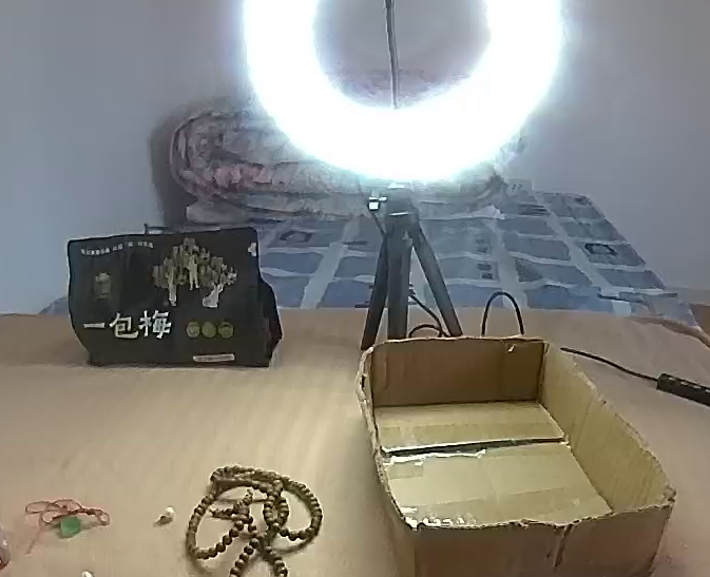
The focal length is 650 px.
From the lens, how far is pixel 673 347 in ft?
2.33

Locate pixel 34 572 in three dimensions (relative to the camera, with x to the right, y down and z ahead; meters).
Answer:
(-0.235, 0.183, 0.391)

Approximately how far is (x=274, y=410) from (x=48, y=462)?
0.22 m

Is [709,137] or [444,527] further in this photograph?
[709,137]

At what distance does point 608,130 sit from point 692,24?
1.398 feet

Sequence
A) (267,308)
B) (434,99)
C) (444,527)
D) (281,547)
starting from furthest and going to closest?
1. (267,308)
2. (434,99)
3. (281,547)
4. (444,527)

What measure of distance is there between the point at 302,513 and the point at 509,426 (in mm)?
198

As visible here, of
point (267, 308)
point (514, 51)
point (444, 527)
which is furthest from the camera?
point (267, 308)

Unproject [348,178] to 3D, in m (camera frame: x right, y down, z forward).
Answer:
(-0.017, -0.239, 1.402)

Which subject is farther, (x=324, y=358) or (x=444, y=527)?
(x=324, y=358)

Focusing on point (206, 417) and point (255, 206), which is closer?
point (206, 417)

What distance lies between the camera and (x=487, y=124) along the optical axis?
55.6cm

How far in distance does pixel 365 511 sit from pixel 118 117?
1.07 metres

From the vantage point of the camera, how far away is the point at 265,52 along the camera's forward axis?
0.58 m

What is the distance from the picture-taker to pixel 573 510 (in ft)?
1.36

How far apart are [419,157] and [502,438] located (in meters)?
0.26

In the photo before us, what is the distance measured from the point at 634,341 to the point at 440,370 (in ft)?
0.96

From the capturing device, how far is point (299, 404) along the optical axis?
23.72 inches

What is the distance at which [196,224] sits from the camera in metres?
1.46

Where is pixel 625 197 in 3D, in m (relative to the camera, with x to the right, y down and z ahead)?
(0.772, -0.298, 1.795)

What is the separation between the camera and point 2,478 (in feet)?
1.66

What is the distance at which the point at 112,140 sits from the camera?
1226 mm

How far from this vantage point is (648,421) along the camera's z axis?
54.9 centimetres
